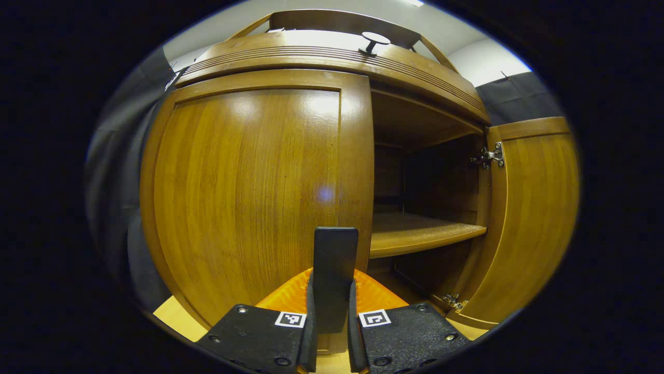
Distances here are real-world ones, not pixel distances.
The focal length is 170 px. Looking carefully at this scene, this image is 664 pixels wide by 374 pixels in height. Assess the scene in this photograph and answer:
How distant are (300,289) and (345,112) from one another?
0.178 metres

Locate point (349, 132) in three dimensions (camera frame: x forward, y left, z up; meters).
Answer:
(0.147, -0.018, 0.061)

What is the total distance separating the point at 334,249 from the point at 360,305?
1.99 inches

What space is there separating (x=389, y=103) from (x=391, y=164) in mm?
332

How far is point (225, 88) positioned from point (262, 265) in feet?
0.707

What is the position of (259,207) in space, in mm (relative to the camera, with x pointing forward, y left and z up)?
(133, 62, -18)

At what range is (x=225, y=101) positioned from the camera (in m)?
0.126

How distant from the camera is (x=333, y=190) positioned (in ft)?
0.477

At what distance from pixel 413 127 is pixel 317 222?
0.290m

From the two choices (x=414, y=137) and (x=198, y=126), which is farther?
(x=414, y=137)

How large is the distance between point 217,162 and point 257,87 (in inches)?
3.84

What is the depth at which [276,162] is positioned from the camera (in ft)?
0.449

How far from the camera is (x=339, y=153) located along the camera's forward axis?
14.6 centimetres

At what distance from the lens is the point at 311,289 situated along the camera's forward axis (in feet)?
0.327

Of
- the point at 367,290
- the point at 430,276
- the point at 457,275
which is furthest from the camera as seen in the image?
the point at 430,276

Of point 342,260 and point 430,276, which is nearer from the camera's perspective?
point 342,260

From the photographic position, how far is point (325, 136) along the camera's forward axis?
14.5cm

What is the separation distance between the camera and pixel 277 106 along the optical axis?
0.446 feet

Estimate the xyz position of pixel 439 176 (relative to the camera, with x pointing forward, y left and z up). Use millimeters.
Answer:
(357, -276, 36)

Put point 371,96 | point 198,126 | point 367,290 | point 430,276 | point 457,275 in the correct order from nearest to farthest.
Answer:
point 367,290, point 198,126, point 371,96, point 457,275, point 430,276

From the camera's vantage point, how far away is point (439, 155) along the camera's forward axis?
0.354 m

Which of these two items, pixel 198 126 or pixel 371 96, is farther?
pixel 371 96

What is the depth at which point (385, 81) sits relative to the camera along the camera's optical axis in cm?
16.1
